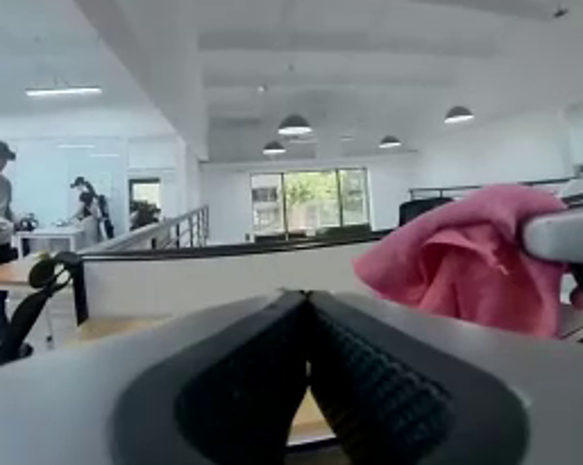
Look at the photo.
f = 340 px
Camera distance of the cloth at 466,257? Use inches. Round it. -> 7 in, roughly.
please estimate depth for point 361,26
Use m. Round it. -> Maybe 4.51 m.
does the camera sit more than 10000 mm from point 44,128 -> No
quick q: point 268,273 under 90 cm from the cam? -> No
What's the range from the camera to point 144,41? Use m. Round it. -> Depth: 1.82 m.
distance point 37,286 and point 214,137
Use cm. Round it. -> Roughly 553 cm in a straight line.
